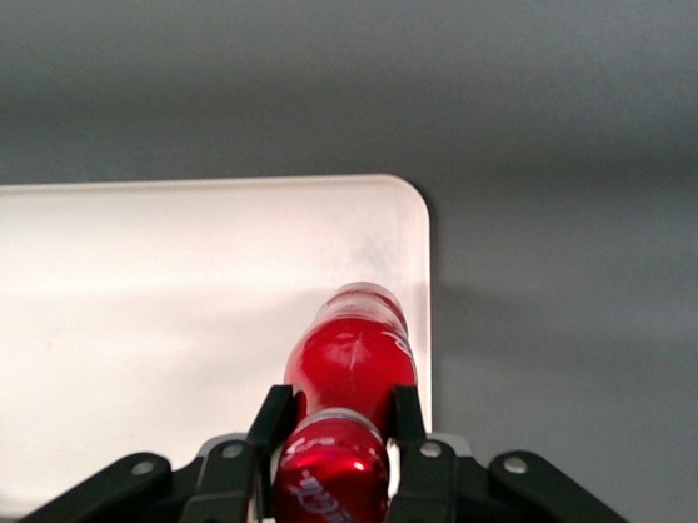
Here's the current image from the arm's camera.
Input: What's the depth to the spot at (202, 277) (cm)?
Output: 38.0
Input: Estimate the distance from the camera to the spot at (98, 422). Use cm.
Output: 40.0
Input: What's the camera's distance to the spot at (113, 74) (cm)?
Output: 37.4
